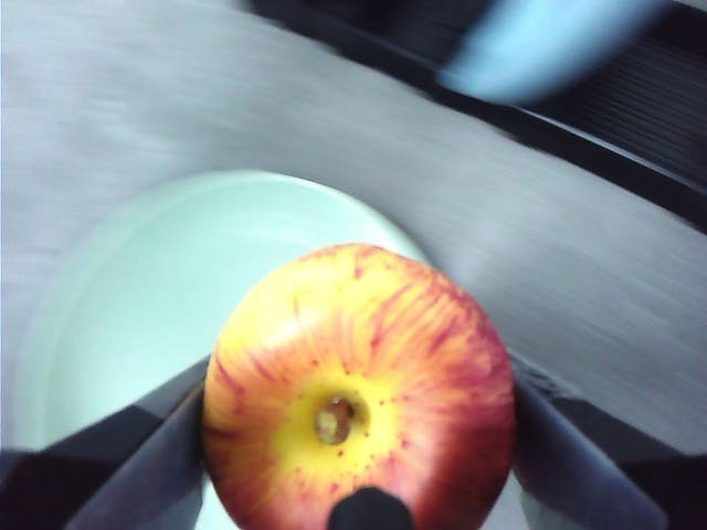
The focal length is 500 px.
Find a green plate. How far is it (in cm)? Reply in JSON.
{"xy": [155, 298], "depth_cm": 27.5}
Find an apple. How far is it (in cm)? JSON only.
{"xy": [359, 387], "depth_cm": 9.0}
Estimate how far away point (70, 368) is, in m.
0.266
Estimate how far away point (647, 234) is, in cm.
25.4
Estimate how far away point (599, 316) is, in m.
0.242
